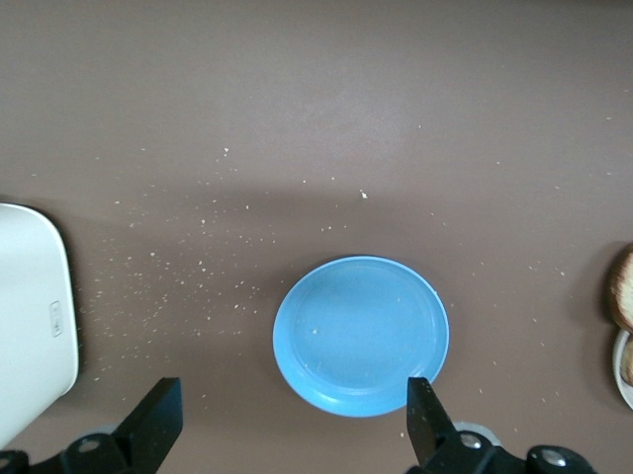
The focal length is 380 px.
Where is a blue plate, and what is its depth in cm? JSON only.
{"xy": [361, 325], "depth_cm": 44.7}
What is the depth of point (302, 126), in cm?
40.3
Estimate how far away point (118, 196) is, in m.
0.415
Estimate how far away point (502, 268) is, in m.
0.440
